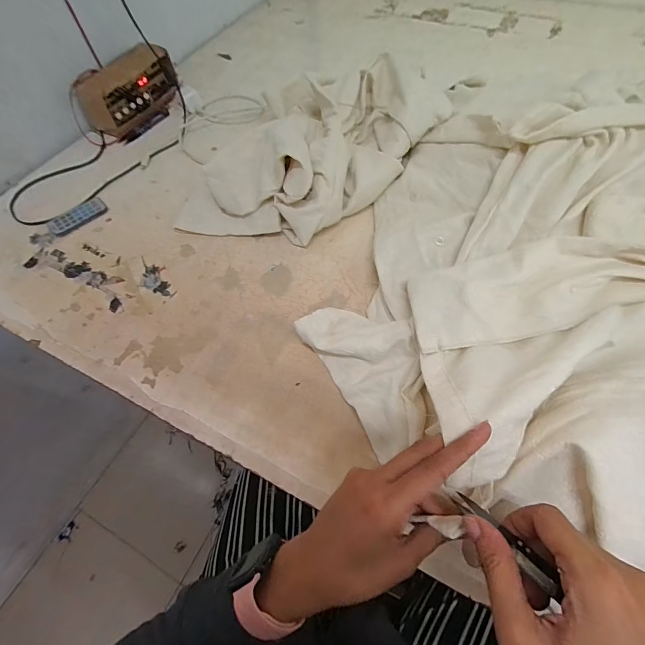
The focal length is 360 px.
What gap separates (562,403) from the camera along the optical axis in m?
0.280

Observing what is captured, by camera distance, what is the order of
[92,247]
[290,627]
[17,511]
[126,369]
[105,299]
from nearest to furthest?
[290,627] → [126,369] → [105,299] → [92,247] → [17,511]

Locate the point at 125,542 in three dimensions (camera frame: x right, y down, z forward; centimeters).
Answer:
(-55.4, 61.9, 101.3)

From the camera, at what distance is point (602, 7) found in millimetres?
804

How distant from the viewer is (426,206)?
0.478 meters

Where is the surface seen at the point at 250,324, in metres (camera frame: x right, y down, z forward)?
(-0.090, 0.003, 0.450)

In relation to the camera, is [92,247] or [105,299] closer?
[105,299]

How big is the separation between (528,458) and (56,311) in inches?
21.76

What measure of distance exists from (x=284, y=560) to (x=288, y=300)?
290 millimetres

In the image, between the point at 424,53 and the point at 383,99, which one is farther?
the point at 424,53

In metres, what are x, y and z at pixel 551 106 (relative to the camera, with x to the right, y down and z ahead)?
(0.258, -0.243, 0.404)

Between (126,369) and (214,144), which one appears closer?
(126,369)

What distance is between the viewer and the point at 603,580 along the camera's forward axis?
0.167 meters

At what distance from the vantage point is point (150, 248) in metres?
0.521

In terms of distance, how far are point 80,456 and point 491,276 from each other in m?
1.115

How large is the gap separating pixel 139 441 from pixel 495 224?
1.129 m

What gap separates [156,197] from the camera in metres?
0.578

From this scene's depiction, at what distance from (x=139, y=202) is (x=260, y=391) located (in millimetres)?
386

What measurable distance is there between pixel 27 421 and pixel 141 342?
624 millimetres

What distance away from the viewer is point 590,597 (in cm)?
16.6

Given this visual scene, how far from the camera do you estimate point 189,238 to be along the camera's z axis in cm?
52.7

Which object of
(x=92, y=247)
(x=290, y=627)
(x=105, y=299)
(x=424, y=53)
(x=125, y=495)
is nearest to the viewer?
(x=290, y=627)

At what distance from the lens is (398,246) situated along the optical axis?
0.445 metres
